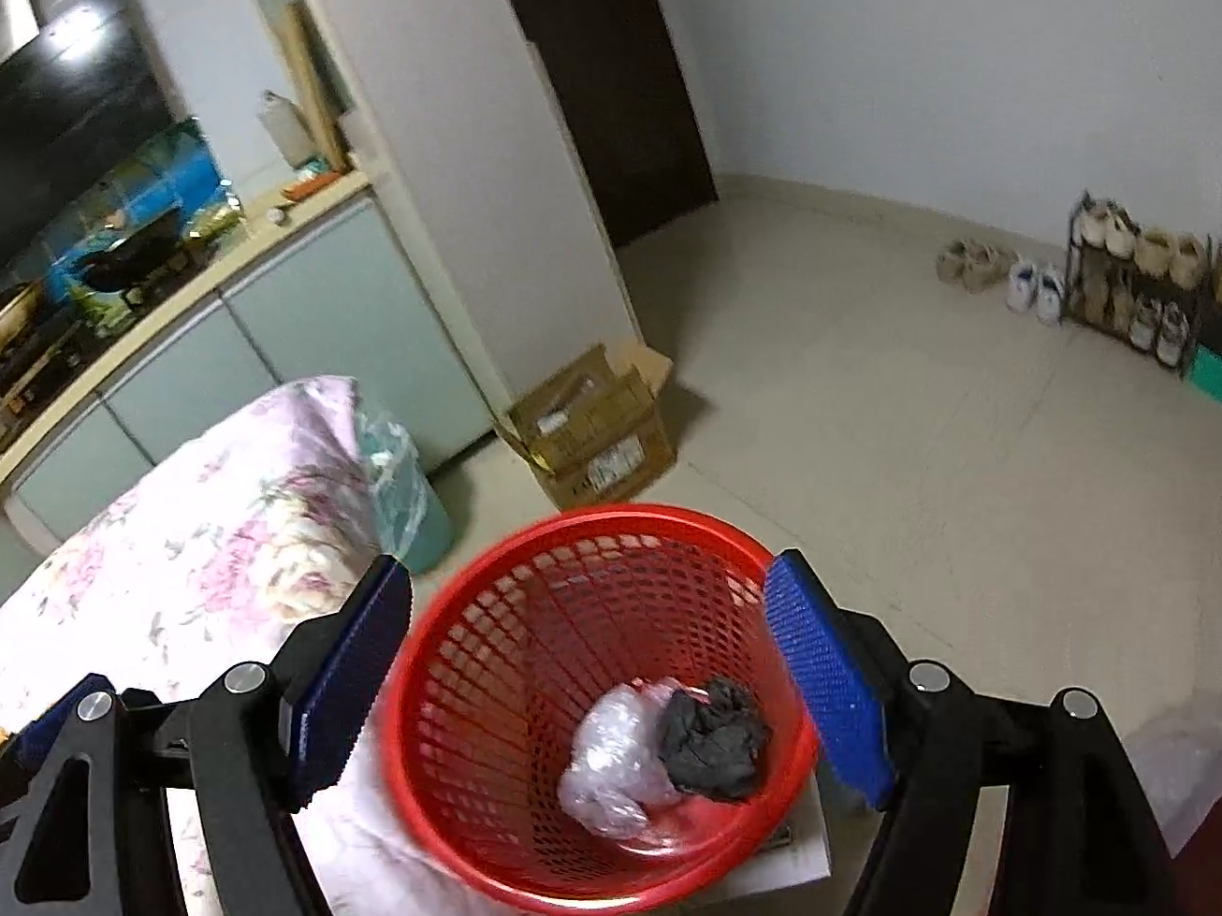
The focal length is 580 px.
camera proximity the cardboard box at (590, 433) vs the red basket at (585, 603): The red basket.
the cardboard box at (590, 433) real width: 0.321 metres.
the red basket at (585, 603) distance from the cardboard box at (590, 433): 0.760 metres.
